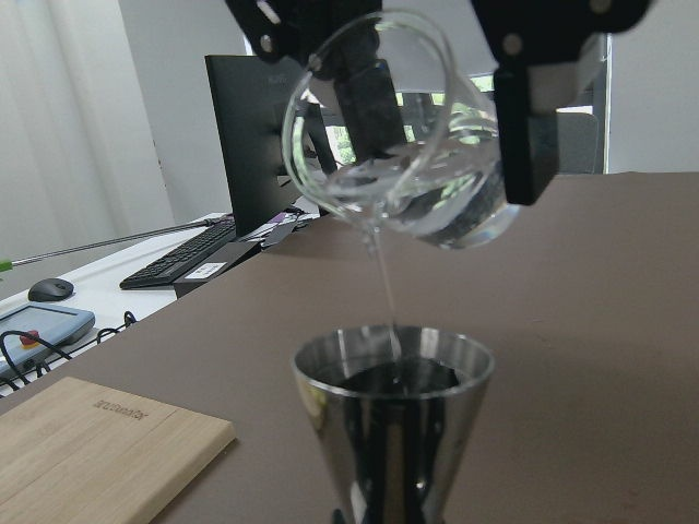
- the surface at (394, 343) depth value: 14.0 centimetres
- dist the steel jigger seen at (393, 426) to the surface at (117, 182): 259.2 centimetres
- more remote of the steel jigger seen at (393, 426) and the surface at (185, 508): the surface at (185, 508)
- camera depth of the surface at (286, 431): 44.0 centimetres
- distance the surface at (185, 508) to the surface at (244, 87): 76.1 centimetres
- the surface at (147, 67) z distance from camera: 219.1 centimetres
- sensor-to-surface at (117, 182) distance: 240.6 centimetres
